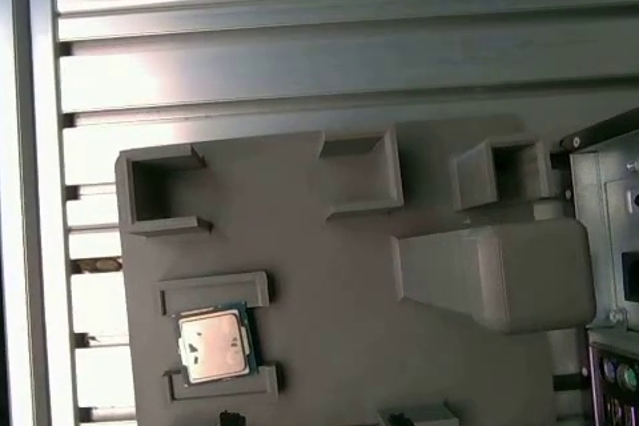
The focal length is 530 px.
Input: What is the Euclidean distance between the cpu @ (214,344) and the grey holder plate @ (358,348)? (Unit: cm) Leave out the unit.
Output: 7
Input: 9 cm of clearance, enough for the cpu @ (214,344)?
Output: Yes.
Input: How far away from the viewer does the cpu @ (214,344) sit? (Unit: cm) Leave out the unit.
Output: 26
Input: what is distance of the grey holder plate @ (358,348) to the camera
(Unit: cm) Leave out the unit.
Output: 28
